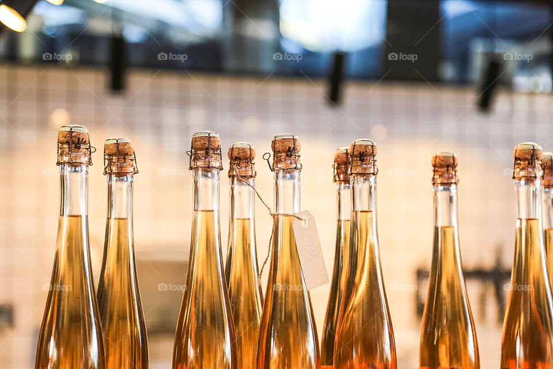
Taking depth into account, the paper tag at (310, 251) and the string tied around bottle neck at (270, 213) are 5.4 centimeters apart.
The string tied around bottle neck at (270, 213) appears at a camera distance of 76.0 centimeters.
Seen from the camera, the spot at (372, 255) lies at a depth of 78.1 centimeters.
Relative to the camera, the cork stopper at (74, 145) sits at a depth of 70.1 centimeters.
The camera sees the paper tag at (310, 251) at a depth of 75.6 centimeters.
